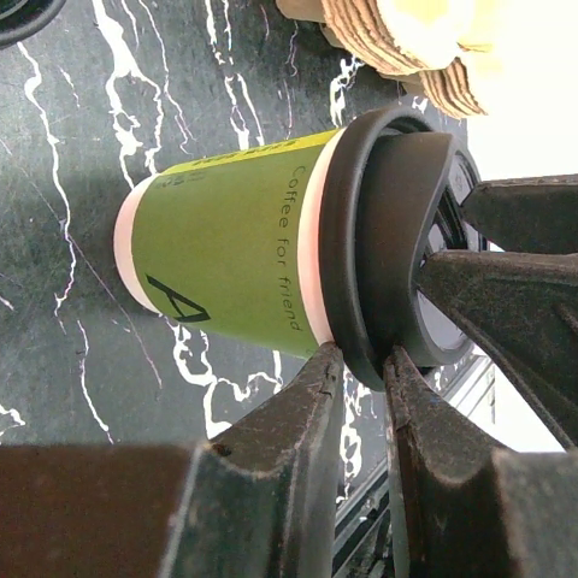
If you scanned the image starting at its right edge, which would you reach last, the black lid located at (384, 230) or the takeout coffee located at (229, 258)?

The takeout coffee

If you cut the photo in half but wanted to keep the black lid located at (384, 230), which half would you throw away, right or left?

Left

